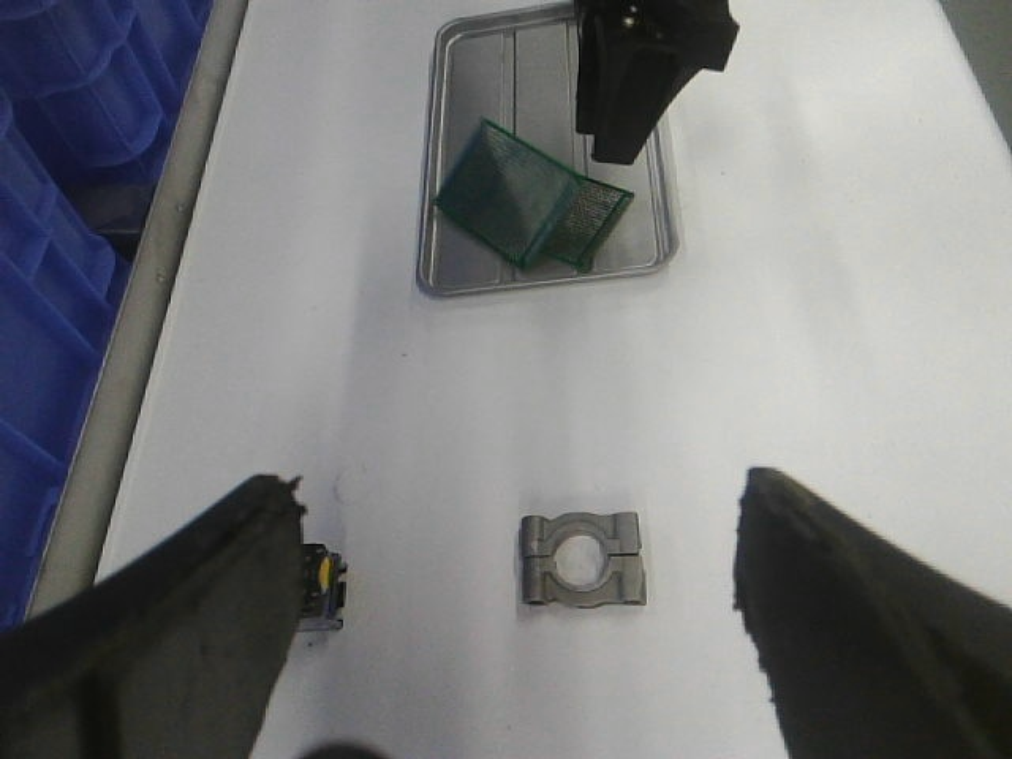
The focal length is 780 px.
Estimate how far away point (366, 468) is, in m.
0.39
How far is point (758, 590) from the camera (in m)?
0.11
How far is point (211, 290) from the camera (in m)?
0.46
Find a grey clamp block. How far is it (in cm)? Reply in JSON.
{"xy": [620, 584], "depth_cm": 33.1}
